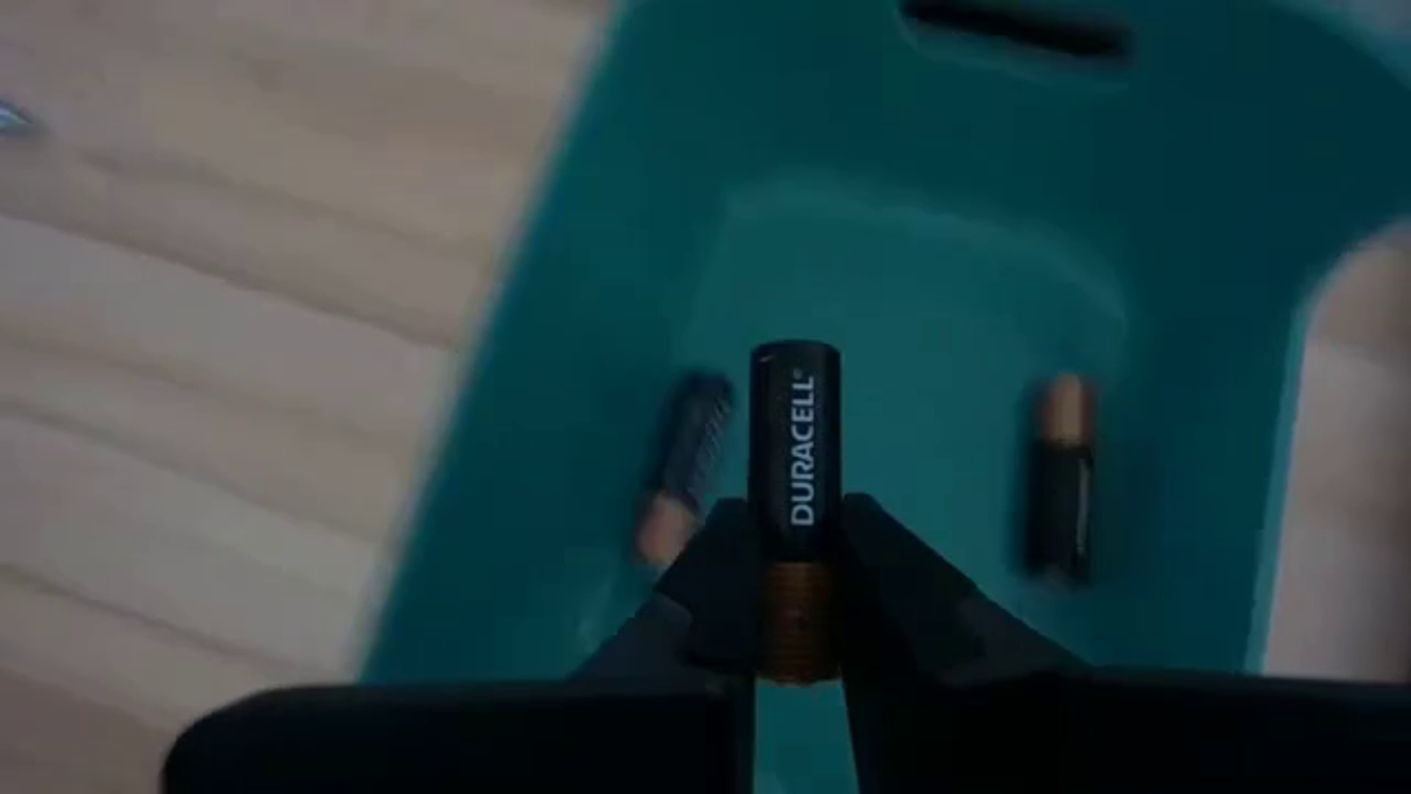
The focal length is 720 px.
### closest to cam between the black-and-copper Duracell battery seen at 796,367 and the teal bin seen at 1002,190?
The black-and-copper Duracell battery, by the look of it.

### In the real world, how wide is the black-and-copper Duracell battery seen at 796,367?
Maybe 1.1 centimeters.

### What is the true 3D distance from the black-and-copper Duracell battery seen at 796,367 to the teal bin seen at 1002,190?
I'd say 11.6 centimeters.

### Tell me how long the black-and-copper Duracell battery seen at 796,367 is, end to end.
Around 4.5 centimeters, longest side.

